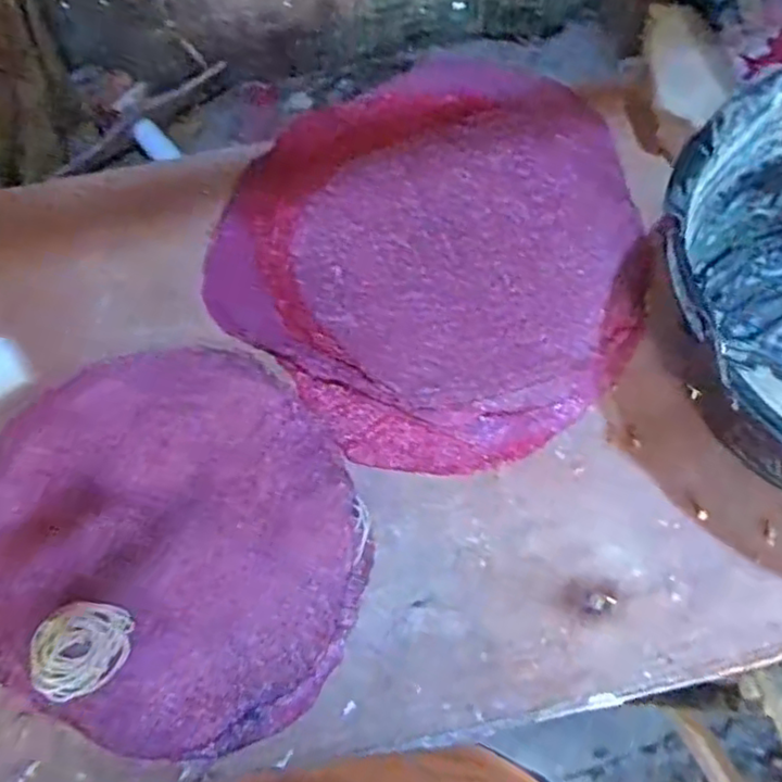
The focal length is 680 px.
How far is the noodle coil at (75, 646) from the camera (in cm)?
55.8
